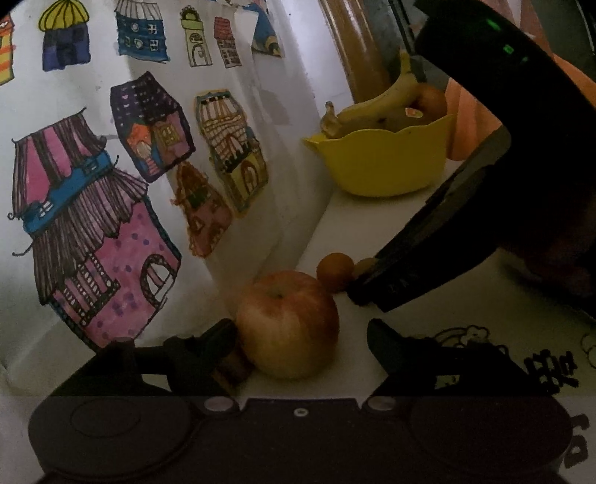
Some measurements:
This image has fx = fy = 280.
Please tell me the depth of the spot at pixel (105, 183) as seen from the camera. Use m. Tell me briefly. Depth: 0.109 metres.
Please estimate how far the apple near (288, 324) lies from the yellow bowl near (380, 167). Use m. Tell me briefly. Roughly 0.246 metres in a straight line.
How far back from the lens is the banana near (376, 106) in m? Answer in a sentence. It's roughly 0.324 metres from the lens.
Find the real distance, not the image one, between the banana near (376, 106) and the spot at pixel (356, 320). Use m. Tell me briefly. Around 0.284 metres.
How far away does the apple near (288, 324) sit from the point where this was shot in m? Tell me briefly. 0.141 metres.
